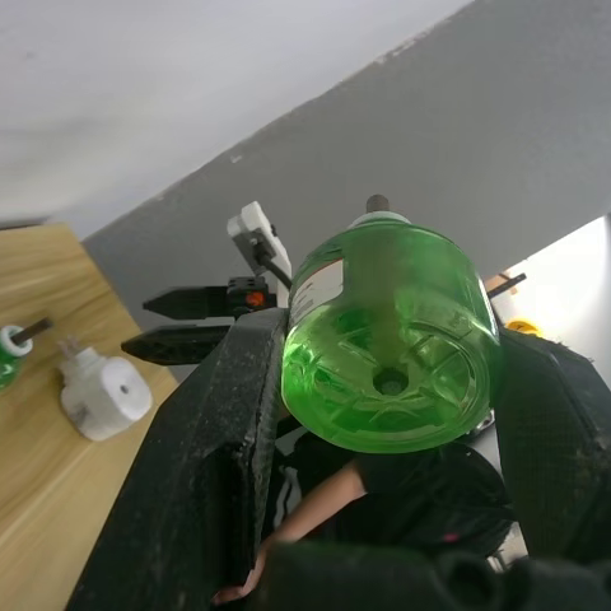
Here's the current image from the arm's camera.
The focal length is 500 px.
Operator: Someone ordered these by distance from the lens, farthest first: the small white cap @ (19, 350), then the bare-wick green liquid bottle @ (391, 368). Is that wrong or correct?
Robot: correct
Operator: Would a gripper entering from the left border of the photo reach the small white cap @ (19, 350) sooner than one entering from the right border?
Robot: yes
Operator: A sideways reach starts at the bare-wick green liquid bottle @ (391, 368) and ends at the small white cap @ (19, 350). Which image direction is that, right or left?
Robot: left
